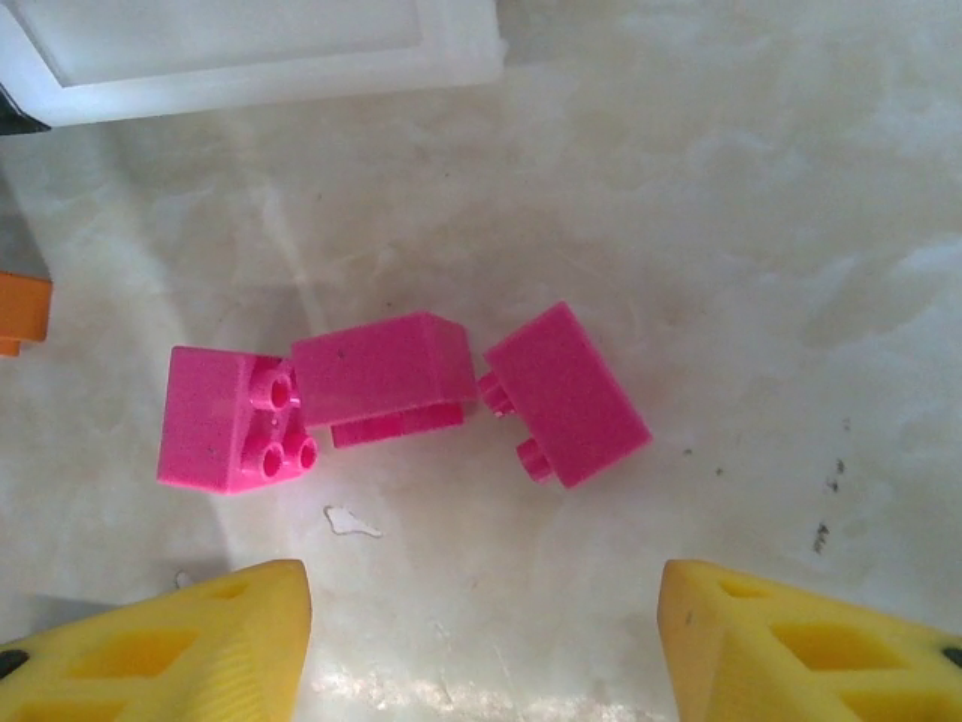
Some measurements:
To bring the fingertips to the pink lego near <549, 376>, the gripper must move 0.5 inches to the right, 0.8 inches up and 1.3 inches forward.
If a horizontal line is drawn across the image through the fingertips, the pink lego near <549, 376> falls above it.
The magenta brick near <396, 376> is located 1.8 inches from the end effector's fingertips.
